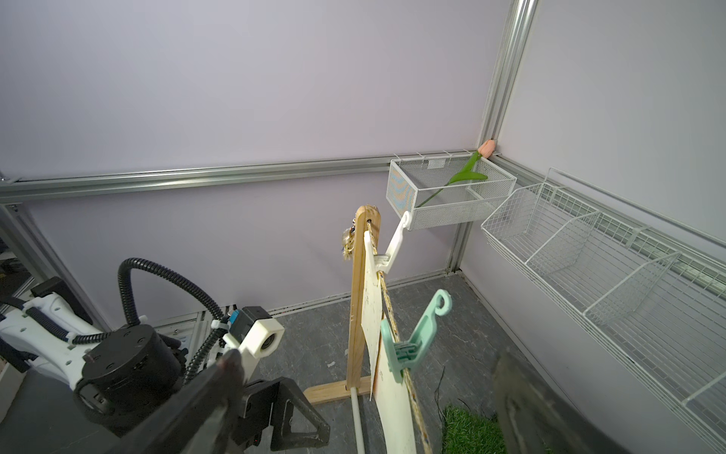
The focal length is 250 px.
(1) distance from camera to the surface at [245, 162]?
[A] 215.0 cm [B] 27.6 cm [C] 108.5 cm [D] 54.8 cm
Solution: D
(2) Is it the surface at [337, 145] or the surface at [349, 255] that's farther from the camera?
[A] the surface at [349, 255] [B] the surface at [337, 145]
Solution: B
(3) How far away does the surface at [482, 121] sit from the point where this was shot?
[A] 43.3 cm [B] 68.2 cm
Solution: B
(4) Which of these is closer to the viewer: the surface at [363, 421] or the surface at [529, 316]?
[A] the surface at [363, 421] [B] the surface at [529, 316]
Solution: A
(5) Depth of the surface at [613, 143] from the viewer?
[A] 45.4 cm [B] 96.5 cm
Solution: A
(6) Estimate how far the surface at [613, 143] lies from the surface at [529, 316] in the physical scene.
[A] 40.8 cm [B] 140.7 cm [C] 61.6 cm [D] 93.1 cm
Solution: A
